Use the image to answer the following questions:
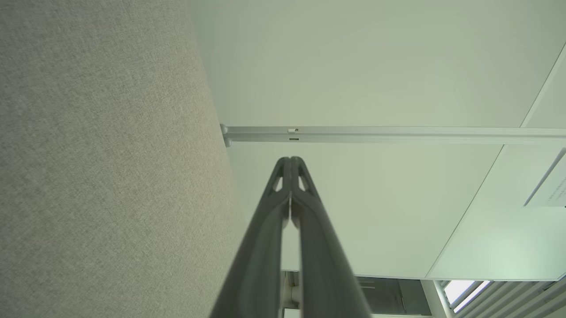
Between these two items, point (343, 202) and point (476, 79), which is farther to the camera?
point (343, 202)

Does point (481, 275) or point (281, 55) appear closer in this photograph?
point (281, 55)

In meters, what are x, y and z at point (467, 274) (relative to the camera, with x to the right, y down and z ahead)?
(0.959, 0.641, 1.075)

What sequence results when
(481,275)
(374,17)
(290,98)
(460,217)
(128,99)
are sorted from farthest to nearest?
(481,275)
(460,217)
(290,98)
(374,17)
(128,99)

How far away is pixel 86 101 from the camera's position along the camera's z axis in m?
0.161

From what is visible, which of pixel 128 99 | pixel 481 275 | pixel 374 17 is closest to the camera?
pixel 128 99

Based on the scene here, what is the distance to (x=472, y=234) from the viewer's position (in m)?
0.919

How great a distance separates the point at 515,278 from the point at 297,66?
157.8cm

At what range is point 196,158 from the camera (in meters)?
0.327

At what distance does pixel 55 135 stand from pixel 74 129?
1.4cm

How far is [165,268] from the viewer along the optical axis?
0.253m

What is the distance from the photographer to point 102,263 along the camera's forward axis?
0.175m

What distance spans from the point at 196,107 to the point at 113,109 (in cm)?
15.5

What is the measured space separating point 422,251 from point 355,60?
3.110ft

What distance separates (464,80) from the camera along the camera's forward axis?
607 millimetres

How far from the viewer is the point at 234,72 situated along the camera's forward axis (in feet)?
2.144

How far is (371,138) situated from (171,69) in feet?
1.942

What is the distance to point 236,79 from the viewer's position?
0.664 metres

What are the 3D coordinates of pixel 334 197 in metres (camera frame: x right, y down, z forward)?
(0.208, 0.185, 0.875)

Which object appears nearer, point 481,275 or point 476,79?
point 476,79

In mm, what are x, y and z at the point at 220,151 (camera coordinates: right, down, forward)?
(-123, -1, 426)

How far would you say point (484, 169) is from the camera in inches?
29.39

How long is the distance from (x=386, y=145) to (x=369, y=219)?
0.372m
